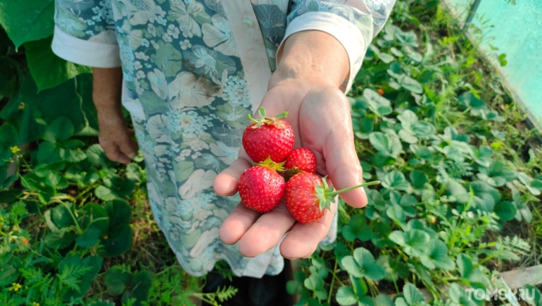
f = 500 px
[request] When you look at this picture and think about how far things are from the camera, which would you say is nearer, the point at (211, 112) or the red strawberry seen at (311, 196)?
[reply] red strawberry seen at (311, 196)
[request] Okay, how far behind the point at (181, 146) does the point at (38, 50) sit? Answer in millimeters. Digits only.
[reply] 72
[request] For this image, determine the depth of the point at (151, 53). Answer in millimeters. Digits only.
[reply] 421
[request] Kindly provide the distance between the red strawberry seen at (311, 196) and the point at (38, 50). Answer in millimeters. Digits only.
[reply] 353
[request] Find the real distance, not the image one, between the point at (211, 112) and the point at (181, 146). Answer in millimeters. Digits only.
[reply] 44
